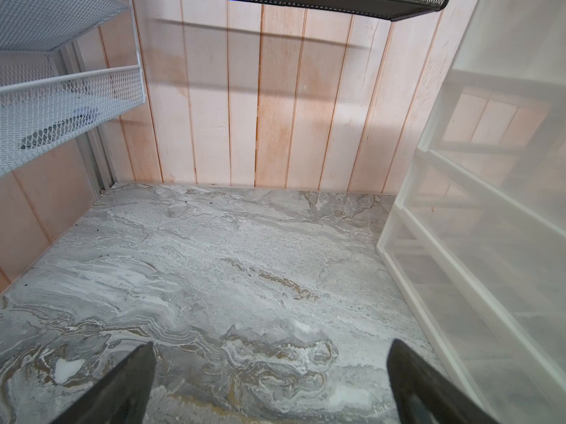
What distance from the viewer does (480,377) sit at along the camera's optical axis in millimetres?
208

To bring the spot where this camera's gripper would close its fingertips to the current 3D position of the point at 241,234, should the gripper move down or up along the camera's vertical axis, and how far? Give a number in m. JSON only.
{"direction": "up", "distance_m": 0.022}

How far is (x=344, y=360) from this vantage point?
20.9cm

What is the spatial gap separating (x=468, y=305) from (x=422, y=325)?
50 millimetres

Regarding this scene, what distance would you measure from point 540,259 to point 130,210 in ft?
1.450

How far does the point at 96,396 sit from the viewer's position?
0.064m

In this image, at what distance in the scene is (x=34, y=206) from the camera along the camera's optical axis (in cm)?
30.1

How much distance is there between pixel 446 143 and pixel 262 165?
30.7 centimetres

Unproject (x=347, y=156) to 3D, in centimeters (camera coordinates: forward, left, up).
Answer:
(48.0, -12.5, 10.2)

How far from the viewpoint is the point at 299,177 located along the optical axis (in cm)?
49.0

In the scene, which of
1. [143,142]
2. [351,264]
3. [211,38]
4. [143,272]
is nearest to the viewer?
[143,272]

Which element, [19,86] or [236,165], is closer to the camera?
[19,86]

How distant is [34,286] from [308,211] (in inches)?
13.75

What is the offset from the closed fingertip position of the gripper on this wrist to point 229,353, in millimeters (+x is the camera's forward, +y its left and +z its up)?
(108, 41, -63)

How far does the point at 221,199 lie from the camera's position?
399 millimetres

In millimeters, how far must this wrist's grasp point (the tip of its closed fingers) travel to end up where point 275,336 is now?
137

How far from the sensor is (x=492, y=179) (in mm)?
196

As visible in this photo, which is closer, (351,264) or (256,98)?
(351,264)

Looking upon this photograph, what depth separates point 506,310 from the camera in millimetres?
183

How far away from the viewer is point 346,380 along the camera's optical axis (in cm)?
19.7

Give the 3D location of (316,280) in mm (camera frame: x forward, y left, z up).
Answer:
(280, -38, -76)

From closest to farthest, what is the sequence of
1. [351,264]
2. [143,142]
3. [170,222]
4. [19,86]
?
[19,86], [351,264], [170,222], [143,142]

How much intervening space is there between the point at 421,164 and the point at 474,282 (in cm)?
12.0

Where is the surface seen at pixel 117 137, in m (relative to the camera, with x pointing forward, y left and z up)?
(0.420, 0.303, 0.127)

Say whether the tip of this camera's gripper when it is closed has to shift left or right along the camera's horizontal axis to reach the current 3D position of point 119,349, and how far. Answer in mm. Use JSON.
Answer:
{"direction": "left", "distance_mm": 135}

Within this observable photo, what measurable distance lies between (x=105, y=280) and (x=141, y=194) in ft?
0.588

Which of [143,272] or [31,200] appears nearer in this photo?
[143,272]
